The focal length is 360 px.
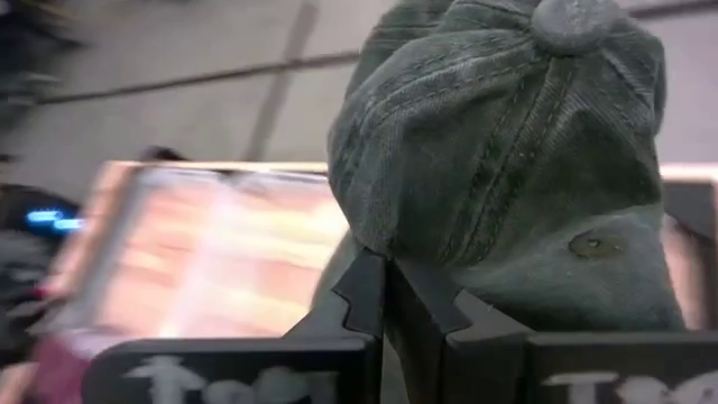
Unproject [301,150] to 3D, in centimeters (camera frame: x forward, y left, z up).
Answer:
(191.9, 29.4, 27.1)

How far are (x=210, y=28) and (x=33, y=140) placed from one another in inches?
77.64

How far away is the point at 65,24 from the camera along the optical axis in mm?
3850

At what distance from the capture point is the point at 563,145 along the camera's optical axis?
10.4 cm

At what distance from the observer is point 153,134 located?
2.53m

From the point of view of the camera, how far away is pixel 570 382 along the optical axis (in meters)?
0.04

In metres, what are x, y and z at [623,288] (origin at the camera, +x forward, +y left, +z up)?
(0.100, -0.074, -0.024)

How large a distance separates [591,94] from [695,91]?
1.62 metres

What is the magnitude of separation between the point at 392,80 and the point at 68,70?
467.3 cm

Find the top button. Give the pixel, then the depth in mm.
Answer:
[572, 23], 102 mm

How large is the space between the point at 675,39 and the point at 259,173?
1622mm

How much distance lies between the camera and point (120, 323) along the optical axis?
0.66 metres

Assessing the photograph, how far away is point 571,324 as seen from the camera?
101 millimetres

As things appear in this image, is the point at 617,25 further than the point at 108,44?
No

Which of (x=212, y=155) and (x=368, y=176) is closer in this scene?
(x=368, y=176)

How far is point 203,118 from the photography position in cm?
237.7

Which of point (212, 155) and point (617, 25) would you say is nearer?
point (617, 25)

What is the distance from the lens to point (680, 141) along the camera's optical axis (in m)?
1.20
